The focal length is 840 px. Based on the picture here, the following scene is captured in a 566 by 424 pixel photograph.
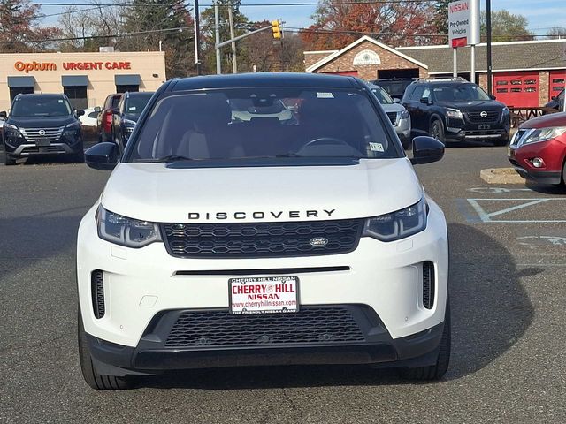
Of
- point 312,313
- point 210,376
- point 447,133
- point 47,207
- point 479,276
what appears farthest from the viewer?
point 447,133

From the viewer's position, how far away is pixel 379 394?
4527 millimetres

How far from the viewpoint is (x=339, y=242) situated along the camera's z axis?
403 centimetres

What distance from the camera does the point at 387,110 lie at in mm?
20828

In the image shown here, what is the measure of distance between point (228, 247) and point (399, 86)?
27791mm

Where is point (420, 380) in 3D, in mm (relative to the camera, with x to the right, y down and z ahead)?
(768, 940, 4664)

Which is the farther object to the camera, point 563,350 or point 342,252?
point 563,350

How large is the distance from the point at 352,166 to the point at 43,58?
2083 inches

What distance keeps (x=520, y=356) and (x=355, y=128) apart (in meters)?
1.76

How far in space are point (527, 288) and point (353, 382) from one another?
2.70 metres

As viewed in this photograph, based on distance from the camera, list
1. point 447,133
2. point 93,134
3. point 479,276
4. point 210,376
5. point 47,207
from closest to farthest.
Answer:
point 210,376
point 479,276
point 47,207
point 447,133
point 93,134

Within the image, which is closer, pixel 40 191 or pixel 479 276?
pixel 479 276

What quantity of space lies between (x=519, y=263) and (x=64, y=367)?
449 cm

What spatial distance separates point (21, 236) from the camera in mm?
9898

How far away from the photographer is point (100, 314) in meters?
4.18

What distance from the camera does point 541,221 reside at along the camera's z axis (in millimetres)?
10086

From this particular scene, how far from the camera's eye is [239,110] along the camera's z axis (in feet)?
18.1

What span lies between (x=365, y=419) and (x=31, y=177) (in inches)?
539

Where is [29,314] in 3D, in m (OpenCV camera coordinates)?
(-1.93, 0.78, 6.35)

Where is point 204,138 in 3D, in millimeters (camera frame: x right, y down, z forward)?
(-501, -473, 5348)

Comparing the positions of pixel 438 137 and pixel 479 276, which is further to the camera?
pixel 438 137

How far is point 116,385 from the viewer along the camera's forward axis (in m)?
4.60

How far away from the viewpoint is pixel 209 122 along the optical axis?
215 inches
